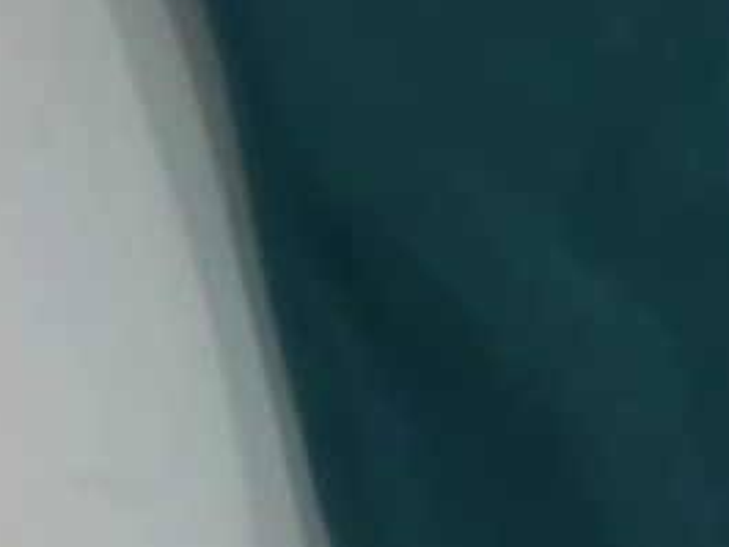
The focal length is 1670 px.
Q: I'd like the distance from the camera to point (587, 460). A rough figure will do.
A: It's roughly 0.22 m from the lens.
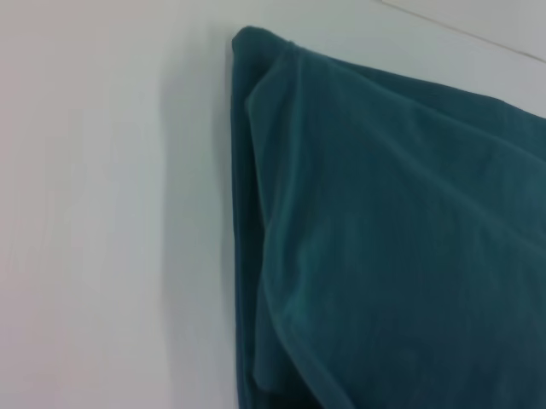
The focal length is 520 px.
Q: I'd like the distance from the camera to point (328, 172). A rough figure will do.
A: It's roughly 0.21 m from the lens.
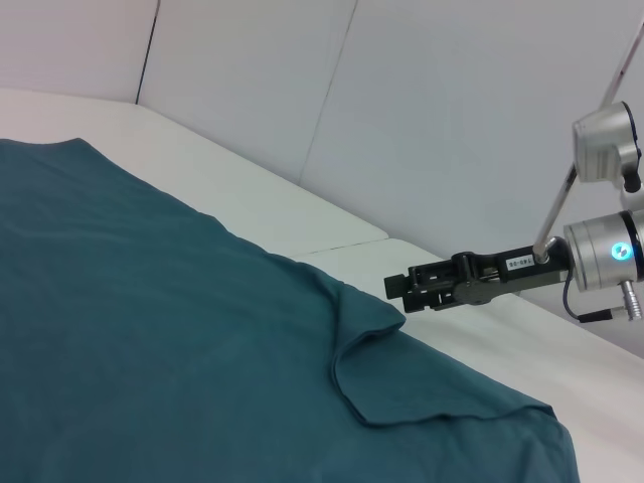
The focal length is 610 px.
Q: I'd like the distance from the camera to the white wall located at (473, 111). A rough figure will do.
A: It's roughly 0.83 m from the lens.
